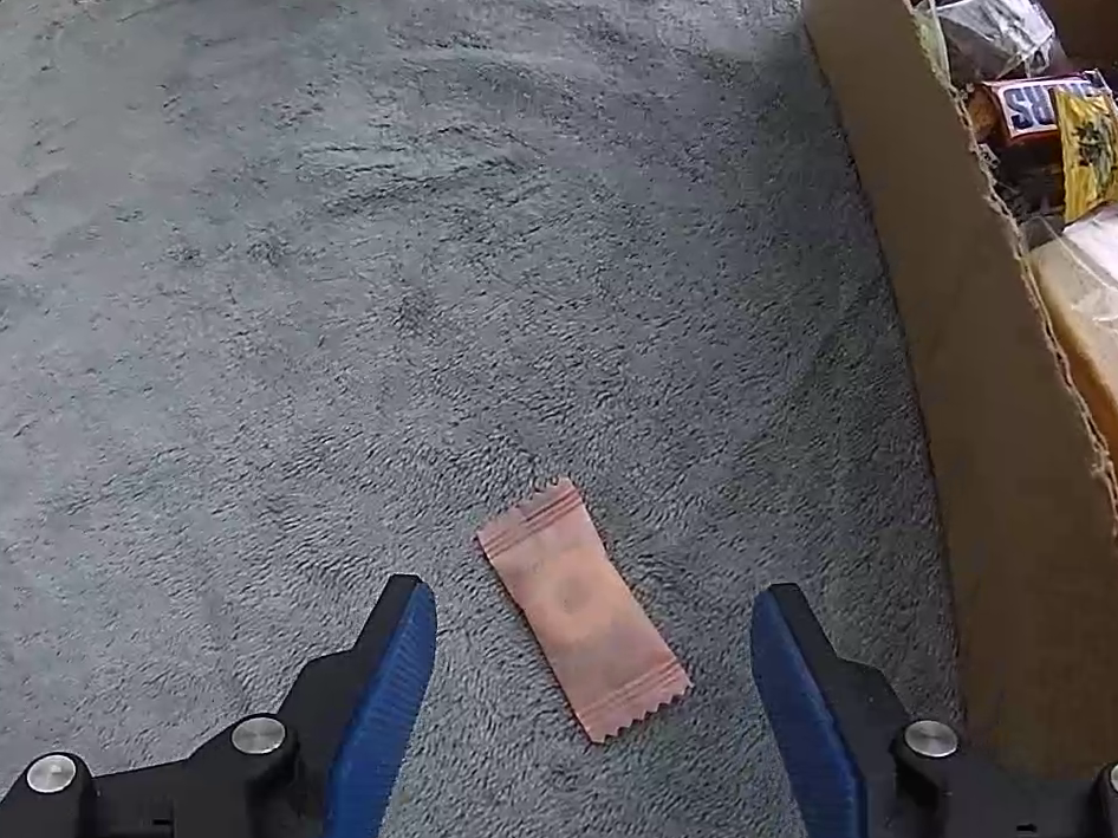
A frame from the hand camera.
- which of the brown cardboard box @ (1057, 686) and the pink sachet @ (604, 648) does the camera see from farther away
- The pink sachet
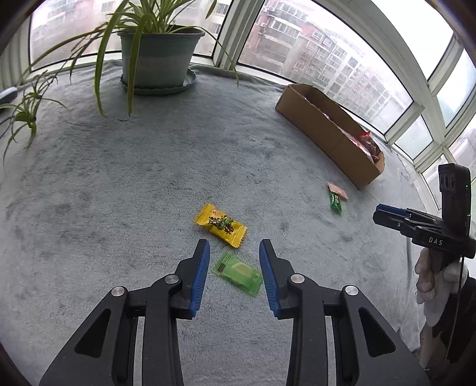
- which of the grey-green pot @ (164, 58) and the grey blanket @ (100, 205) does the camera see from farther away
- The grey-green pot
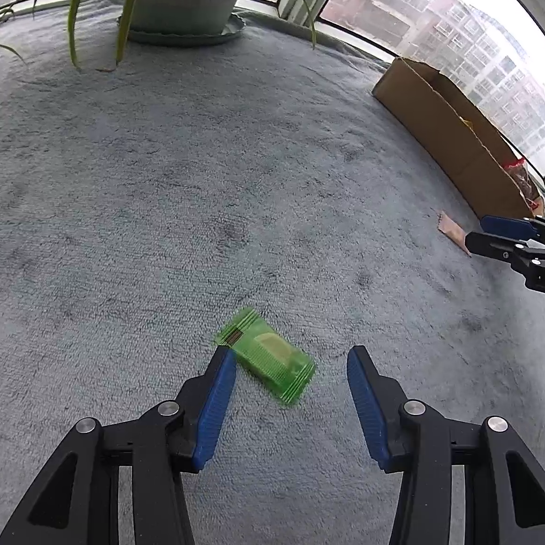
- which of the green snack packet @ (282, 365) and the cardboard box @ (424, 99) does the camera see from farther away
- The cardboard box
